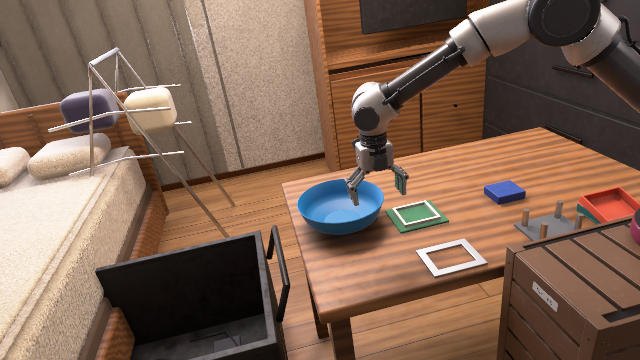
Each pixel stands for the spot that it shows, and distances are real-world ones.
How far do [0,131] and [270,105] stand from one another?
1752 mm

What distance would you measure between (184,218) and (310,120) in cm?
126.1

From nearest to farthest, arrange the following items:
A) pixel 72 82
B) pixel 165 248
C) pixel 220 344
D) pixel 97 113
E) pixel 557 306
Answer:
pixel 557 306 < pixel 220 344 < pixel 97 113 < pixel 165 248 < pixel 72 82

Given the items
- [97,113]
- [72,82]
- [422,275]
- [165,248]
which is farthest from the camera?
[72,82]

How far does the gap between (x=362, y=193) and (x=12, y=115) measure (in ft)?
7.60

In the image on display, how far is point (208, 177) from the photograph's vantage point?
11.338ft

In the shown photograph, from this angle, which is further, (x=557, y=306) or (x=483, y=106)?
(x=483, y=106)

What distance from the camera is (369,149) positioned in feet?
3.08

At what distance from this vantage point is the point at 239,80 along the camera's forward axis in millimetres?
3097

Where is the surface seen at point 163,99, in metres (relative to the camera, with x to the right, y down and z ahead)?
(-0.862, -0.444, 2.226)

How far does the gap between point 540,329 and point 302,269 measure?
1.54 m

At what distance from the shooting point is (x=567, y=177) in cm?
129.7

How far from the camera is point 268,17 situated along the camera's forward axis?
2951 millimetres

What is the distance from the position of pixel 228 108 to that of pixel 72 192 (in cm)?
142.3

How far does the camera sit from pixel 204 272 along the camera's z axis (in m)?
1.81

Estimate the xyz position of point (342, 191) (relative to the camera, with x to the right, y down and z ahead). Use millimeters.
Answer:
(74, 38, 1322)

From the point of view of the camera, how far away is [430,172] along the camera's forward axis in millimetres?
1450

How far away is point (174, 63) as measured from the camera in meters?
2.96

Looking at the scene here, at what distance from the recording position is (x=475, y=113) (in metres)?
3.04

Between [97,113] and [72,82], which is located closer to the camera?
[97,113]

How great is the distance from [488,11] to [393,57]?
6.967 feet

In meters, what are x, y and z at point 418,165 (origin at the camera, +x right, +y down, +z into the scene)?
(0.369, -0.054, 1.512)

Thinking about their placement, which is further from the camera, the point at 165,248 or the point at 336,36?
the point at 336,36
